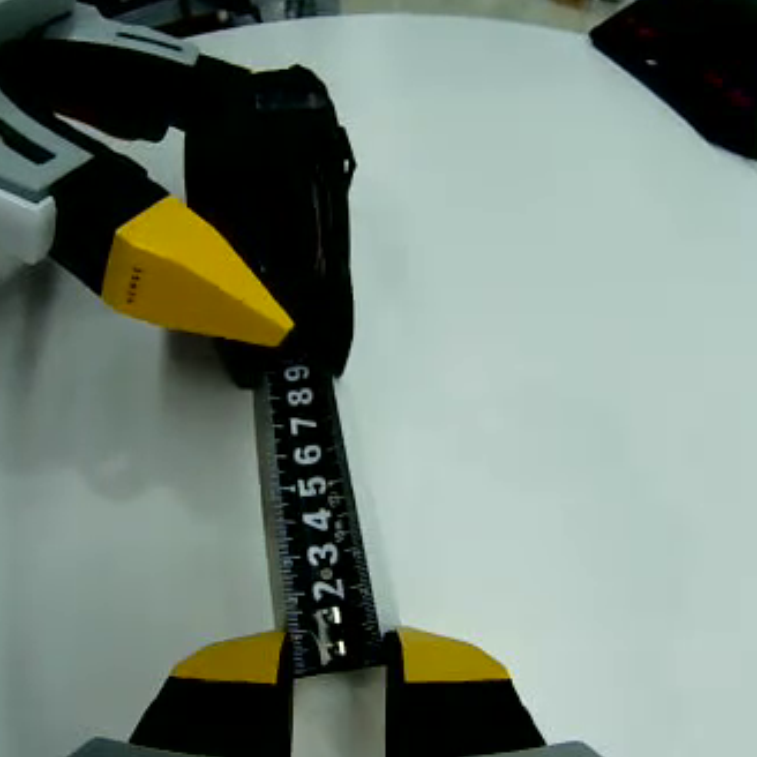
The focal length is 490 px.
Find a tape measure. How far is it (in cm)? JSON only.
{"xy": [331, 626], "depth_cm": 10.6}
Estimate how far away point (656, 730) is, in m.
0.101
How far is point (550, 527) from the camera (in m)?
0.142
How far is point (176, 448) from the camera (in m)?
0.161
